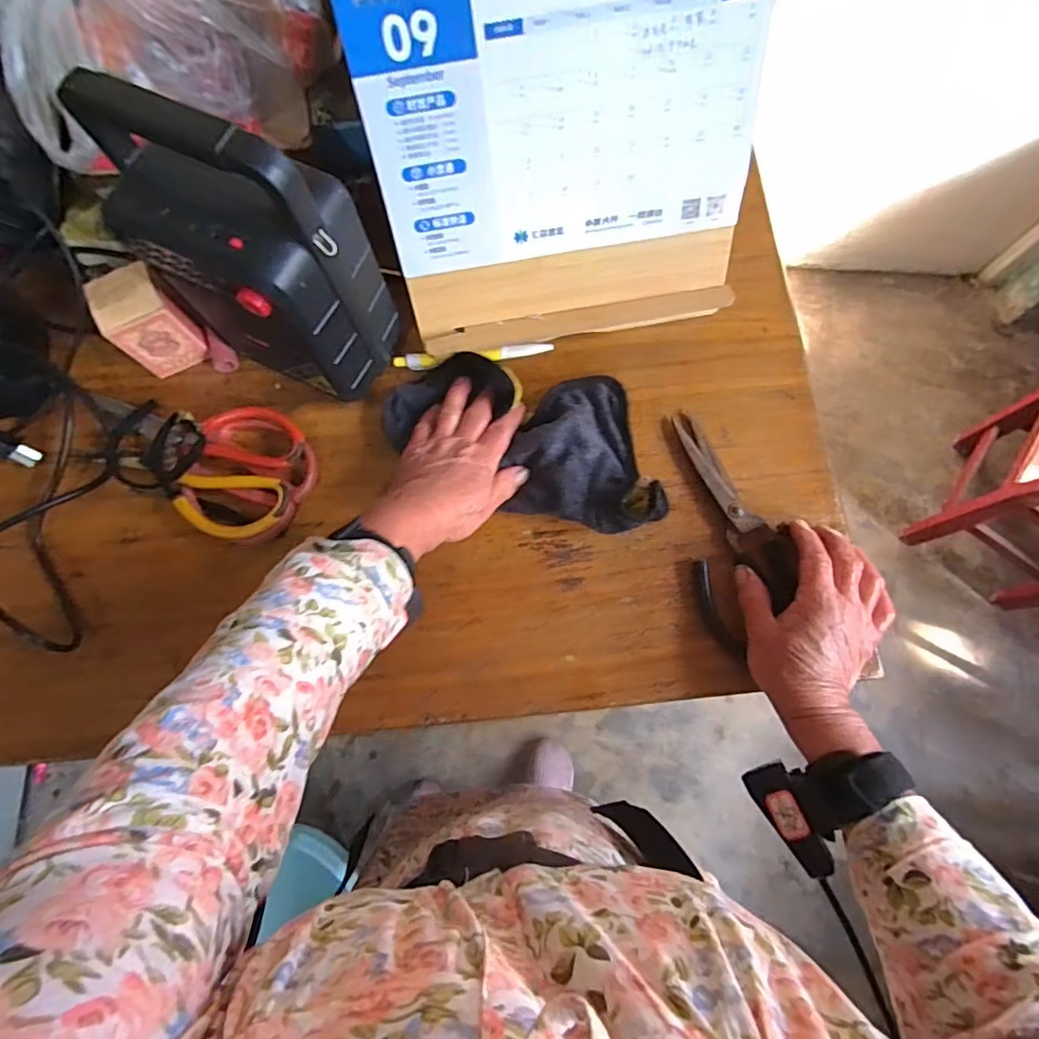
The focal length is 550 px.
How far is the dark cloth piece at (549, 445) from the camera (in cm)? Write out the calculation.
Opposite edges: (383, 427), (665, 490)
Real size ≈ 23.2 cm
Size in the image = √((665 − 383)² + (490 − 427)²) = 289 px
Depth = focal length × real size ÷ size in the image = 550 × 23.2 ÷ 289 = 44.2 cm
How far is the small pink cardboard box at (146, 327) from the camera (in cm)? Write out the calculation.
Opposite edges: (101, 276), (184, 371)
Real size ≈ 10.4 cm
Size in the image = √((184 − 101)² + (371 − 276)²) = 126 px
Depth = focal length × real size ÷ size in the image = 550 × 10.4 ÷ 126 = 45.4 cm
